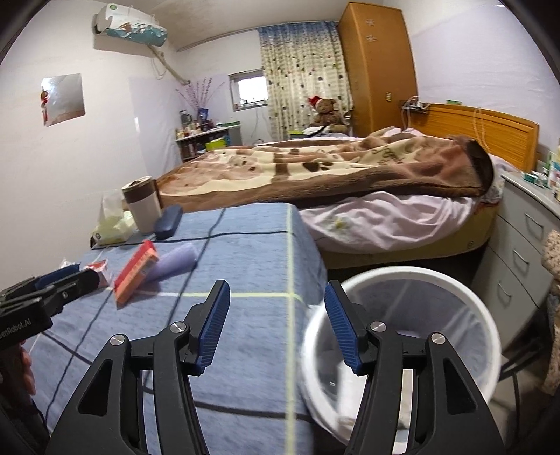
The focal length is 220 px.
Which sits closer to the camera, pixel column 259, row 402 or pixel column 209, row 180, in this frame?

Pixel column 259, row 402

distance from camera to pixel column 366, row 58? Round it. Don't use digits.

One hundred thirty-one centimetres

Pixel column 378, row 76 is how far from pixel column 273, row 402? Round it. Don't use digits.

Two hundred eighteen centimetres

What's the range from the camera to pixel column 304, row 104? Round it. Don't use digits.

Two hundred twenty-four centimetres

What's the depth of pixel column 273, row 402 in this frame? Round it. Don't use digits.

Fifteen centimetres

